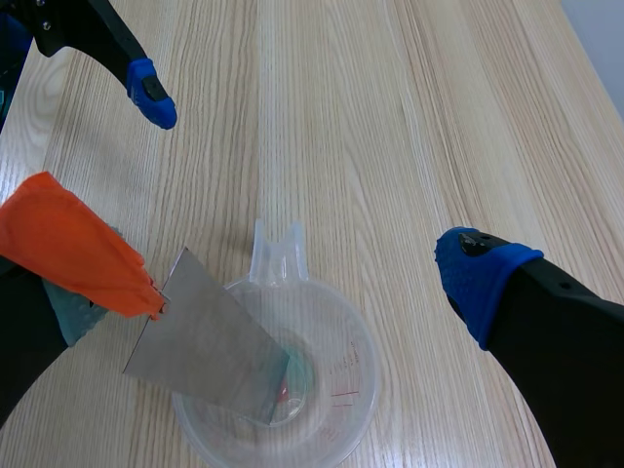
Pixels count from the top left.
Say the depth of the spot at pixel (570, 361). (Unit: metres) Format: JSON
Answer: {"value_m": 0.070}
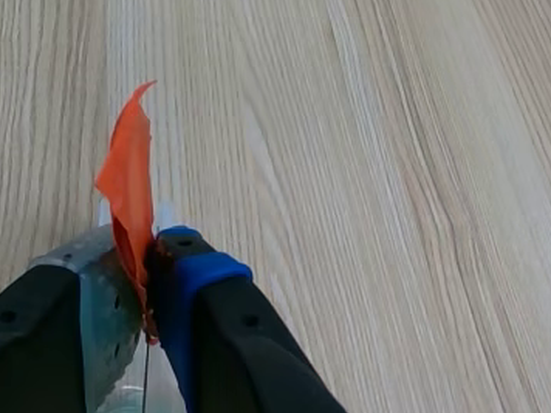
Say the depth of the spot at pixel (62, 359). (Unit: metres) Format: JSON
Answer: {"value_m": 0.094}
